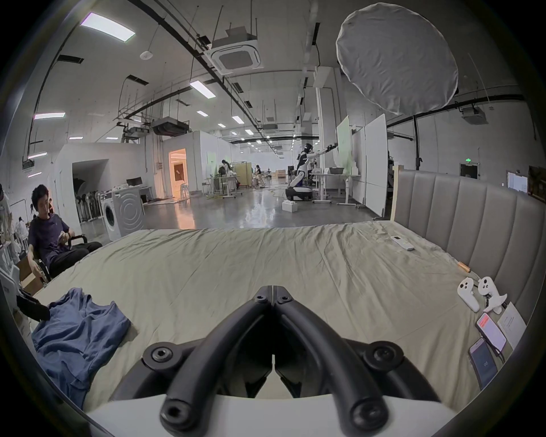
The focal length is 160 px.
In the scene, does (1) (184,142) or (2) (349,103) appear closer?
(2) (349,103)

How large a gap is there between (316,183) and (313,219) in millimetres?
2455

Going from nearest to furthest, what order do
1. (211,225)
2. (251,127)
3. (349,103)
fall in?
(211,225)
(349,103)
(251,127)

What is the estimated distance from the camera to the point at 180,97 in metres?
4.719

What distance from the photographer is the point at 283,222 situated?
2.643 meters

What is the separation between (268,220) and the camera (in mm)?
2829

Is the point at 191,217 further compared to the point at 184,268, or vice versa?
the point at 191,217

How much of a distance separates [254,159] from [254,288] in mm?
7369

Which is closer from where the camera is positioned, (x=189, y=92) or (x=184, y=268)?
(x=184, y=268)

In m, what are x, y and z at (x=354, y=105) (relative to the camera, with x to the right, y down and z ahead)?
(3.385, -4.701, 5.104)

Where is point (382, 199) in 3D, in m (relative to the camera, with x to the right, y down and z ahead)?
(1.817, -0.325, 2.295)

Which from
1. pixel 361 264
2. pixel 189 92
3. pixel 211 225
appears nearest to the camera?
pixel 361 264

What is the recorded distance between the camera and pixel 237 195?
5778 millimetres

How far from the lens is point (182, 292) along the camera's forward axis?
415mm

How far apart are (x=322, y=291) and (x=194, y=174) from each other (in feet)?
24.194

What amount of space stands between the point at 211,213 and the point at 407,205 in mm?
3599

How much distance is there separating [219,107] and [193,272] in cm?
772.4

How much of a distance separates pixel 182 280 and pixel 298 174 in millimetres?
3971

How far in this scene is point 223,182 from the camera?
594.4cm

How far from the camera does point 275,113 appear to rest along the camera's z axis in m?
6.741

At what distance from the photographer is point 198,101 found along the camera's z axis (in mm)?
5233

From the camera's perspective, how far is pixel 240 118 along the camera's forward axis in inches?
252.83

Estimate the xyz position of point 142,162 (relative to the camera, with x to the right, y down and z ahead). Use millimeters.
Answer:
(-5953, -2582, 5475)
